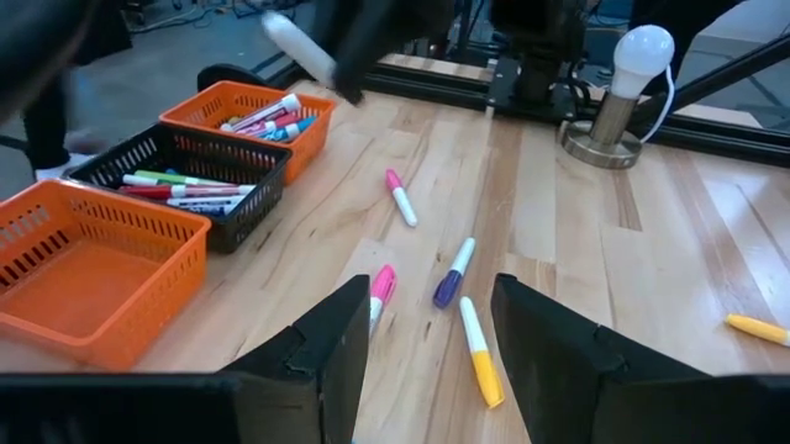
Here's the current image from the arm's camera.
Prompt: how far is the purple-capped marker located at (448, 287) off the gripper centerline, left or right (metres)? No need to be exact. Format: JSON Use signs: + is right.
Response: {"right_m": 0.03}

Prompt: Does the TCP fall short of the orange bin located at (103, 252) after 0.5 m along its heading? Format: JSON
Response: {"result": false}

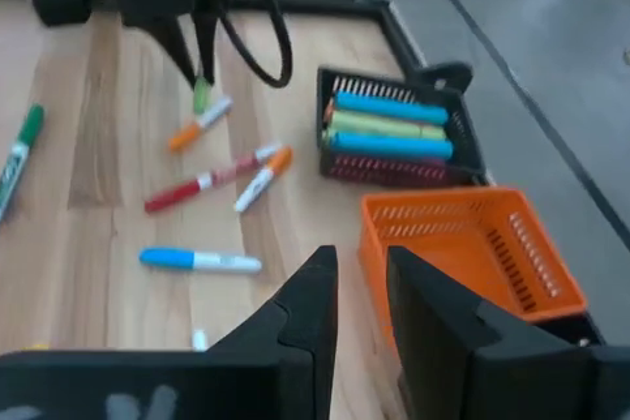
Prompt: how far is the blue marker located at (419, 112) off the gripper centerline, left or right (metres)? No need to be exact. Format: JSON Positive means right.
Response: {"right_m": 0.09}

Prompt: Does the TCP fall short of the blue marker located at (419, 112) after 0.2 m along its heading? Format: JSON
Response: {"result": true}

